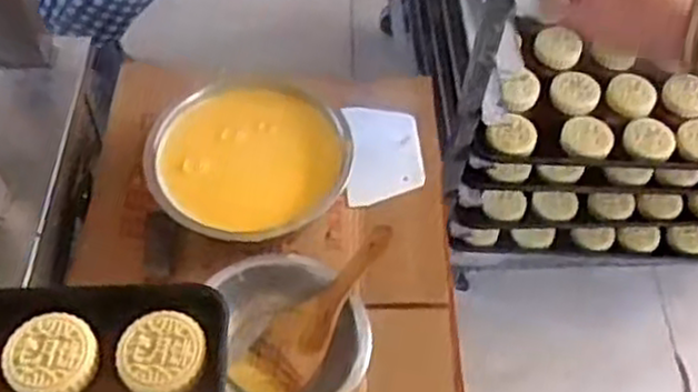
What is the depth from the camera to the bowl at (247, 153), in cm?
94.4
